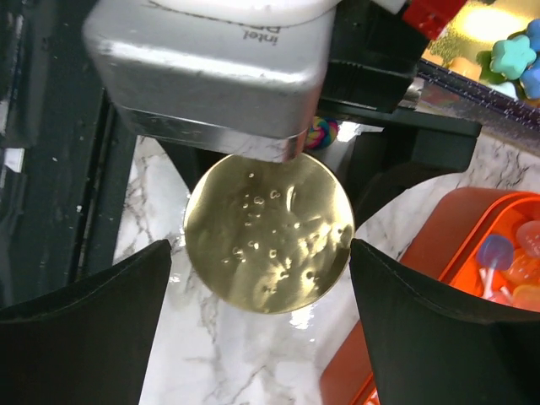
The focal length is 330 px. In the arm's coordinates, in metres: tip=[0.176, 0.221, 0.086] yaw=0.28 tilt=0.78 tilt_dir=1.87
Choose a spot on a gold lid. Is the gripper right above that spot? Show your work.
Gold lid: at (268, 227)
Spot straight below the gripper: (259, 244)
Error right in the picture ≈ 0.004 m
Error up in the picture ≈ 0.007 m
Picture right, in the arm's axes = (cos(yaw), sin(yaw)) = (cos(0.28), sin(0.28)) = (0.961, 0.276)
Picture up, in the arm's axes = (-sin(yaw), cos(yaw)) = (-0.276, 0.961)
Move = error right · picture right + error up · picture up = 0.004 · (0.961, 0.276) + 0.007 · (-0.276, 0.961) = (0.002, 0.008) m
Target = tip + move = (0.176, 0.221) + (0.002, 0.008) = (0.178, 0.229) m
Length of the move = √(0.002² + 0.008²) = 0.008 m
Lined up (within 0.02 m)? 0.008 < 0.02, so yes
